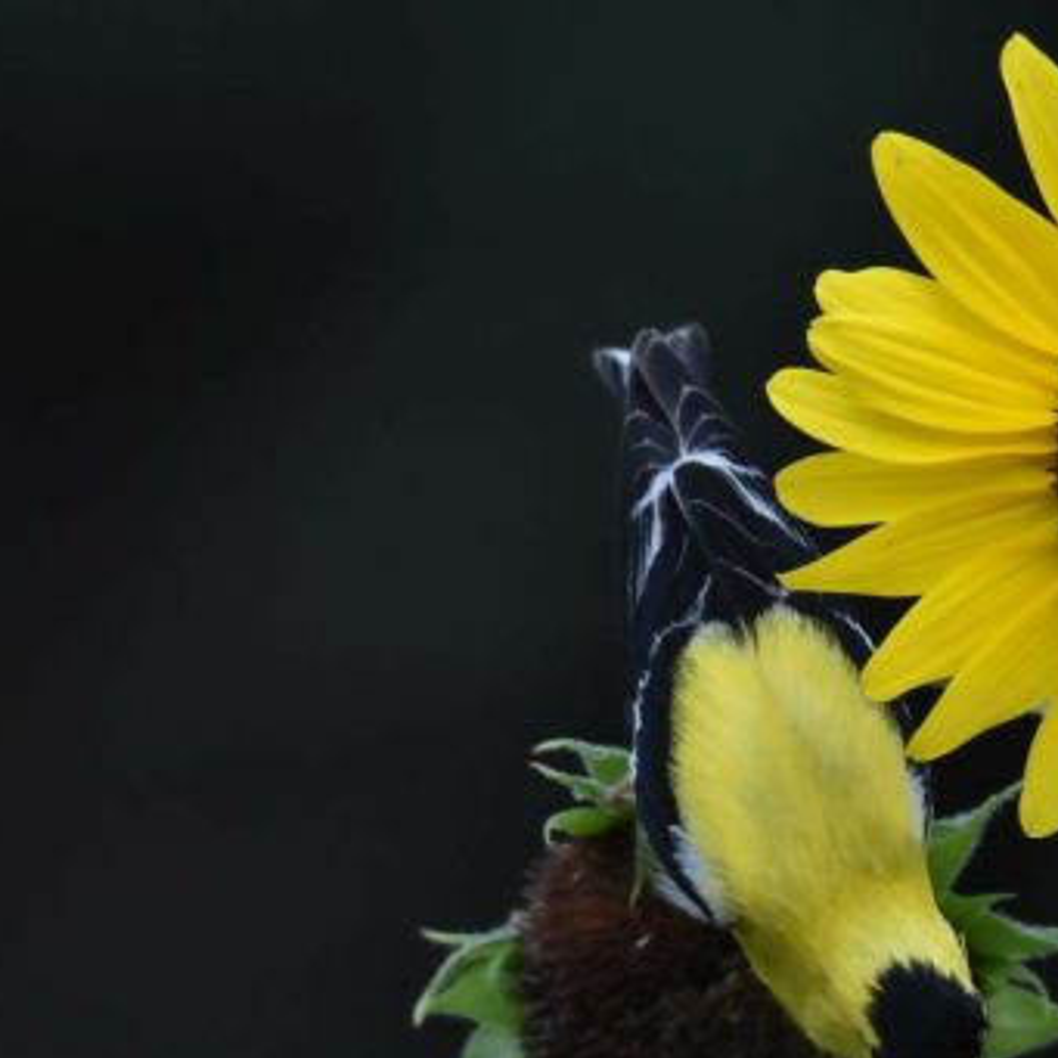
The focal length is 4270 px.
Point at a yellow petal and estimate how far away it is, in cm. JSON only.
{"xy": [882, 429], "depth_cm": 58.0}
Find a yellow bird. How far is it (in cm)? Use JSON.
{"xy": [777, 752], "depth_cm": 62.9}
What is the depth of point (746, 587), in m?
0.66
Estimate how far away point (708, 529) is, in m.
0.68
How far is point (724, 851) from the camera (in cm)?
62.3
